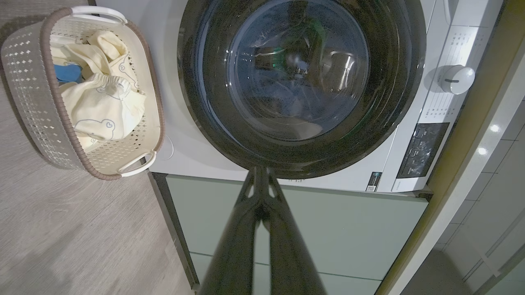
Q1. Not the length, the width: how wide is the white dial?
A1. 63 millimetres

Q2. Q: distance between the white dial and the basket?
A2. 719 millimetres

